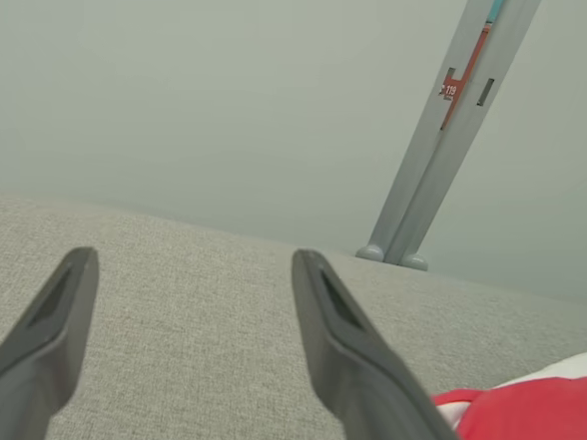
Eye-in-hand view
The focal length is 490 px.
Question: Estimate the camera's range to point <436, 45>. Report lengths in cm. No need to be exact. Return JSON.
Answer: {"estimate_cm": 65}

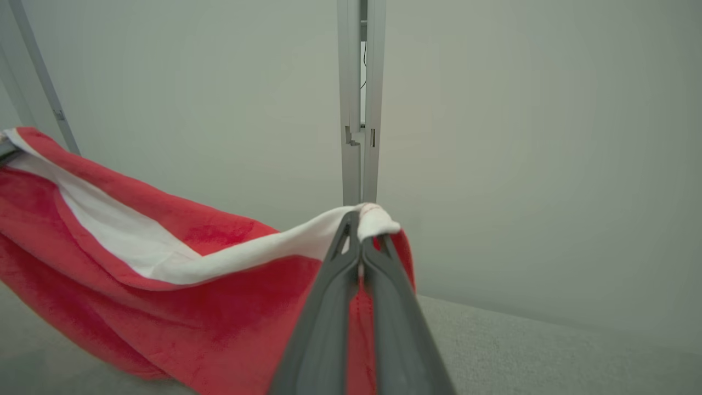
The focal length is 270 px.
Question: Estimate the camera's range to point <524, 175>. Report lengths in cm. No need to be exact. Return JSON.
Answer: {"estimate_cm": 46}

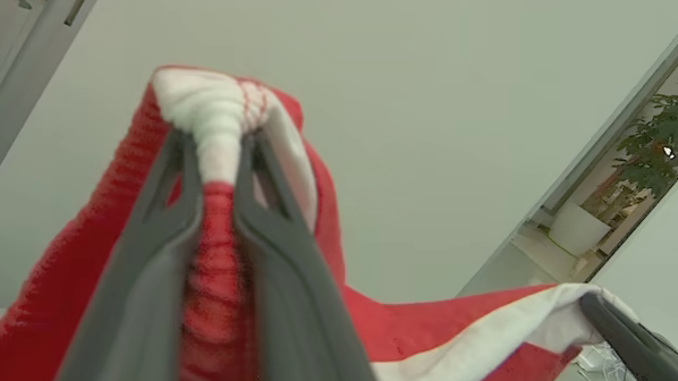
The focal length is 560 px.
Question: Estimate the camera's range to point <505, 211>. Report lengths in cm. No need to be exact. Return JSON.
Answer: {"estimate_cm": 113}

